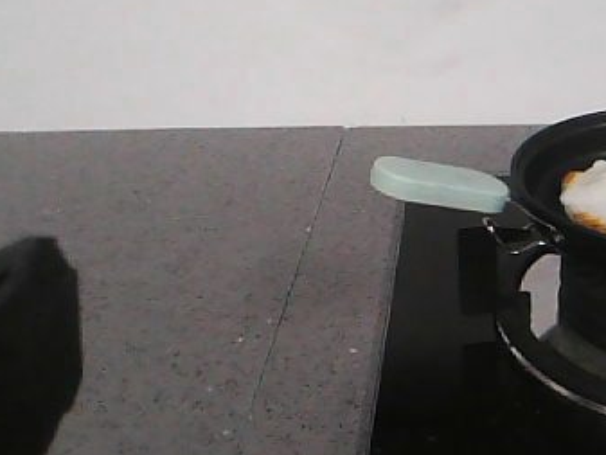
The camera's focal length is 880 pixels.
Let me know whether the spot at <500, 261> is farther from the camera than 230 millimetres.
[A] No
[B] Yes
B
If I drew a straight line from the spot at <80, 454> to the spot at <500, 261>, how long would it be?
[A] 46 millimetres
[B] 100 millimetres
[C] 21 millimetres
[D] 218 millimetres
D
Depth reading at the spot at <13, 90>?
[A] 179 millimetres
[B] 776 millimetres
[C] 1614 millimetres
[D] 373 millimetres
B
